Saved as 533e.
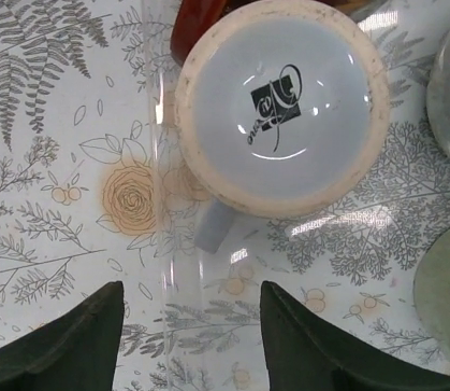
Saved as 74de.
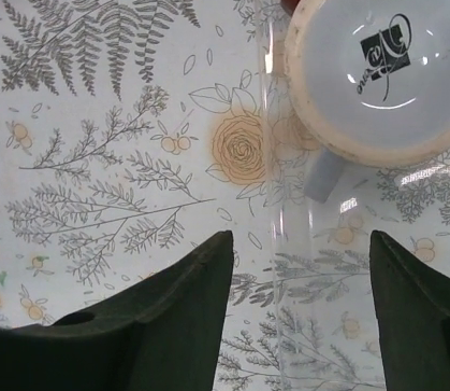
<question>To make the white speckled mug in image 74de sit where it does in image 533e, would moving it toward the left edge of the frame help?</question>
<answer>yes</answer>
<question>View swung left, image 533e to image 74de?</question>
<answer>yes</answer>
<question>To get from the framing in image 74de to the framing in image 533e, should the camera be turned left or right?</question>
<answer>right</answer>
